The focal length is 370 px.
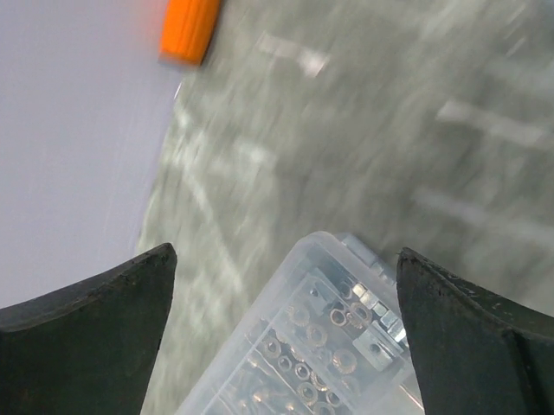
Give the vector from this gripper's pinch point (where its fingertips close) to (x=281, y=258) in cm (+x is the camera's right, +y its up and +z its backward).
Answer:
(-0.1, -1.0, -6.3)

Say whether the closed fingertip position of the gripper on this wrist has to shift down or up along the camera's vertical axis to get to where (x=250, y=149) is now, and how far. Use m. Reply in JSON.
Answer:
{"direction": "up", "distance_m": 0.052}

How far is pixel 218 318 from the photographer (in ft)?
0.793

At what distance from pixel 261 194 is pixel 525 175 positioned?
13.0cm

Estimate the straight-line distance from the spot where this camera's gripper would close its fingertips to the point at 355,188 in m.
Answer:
0.058

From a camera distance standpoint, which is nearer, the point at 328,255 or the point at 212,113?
the point at 328,255

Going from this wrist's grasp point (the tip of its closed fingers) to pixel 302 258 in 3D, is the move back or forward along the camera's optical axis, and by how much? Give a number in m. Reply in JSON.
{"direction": "forward", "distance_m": 0.055}

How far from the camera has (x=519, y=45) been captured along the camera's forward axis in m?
0.143

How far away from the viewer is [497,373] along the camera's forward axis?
7.0 cm

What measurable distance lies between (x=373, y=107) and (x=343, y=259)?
0.077 metres

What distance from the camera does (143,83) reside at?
23.2 centimetres

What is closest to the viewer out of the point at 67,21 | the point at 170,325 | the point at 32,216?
the point at 67,21

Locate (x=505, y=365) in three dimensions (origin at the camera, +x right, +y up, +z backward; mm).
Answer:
(43, -30, -67)

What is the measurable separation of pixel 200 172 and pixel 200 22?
0.284ft

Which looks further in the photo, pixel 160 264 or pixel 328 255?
pixel 328 255

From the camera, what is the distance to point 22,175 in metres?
0.201

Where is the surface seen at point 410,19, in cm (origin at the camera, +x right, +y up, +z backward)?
(6.1, 8.5, -16.5)

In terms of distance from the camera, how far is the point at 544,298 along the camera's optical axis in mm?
144

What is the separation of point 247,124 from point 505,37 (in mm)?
133

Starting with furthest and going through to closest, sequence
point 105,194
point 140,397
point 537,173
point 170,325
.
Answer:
1. point 170,325
2. point 105,194
3. point 537,173
4. point 140,397

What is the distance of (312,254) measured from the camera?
0.201 meters

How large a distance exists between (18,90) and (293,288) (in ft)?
0.546

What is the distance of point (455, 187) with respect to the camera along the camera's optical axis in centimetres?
16.0

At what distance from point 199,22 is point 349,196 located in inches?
5.08

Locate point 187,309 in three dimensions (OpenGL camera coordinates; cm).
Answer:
(-6.0, -6.9, -25.6)

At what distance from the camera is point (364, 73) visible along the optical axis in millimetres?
178

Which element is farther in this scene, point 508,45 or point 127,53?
point 127,53
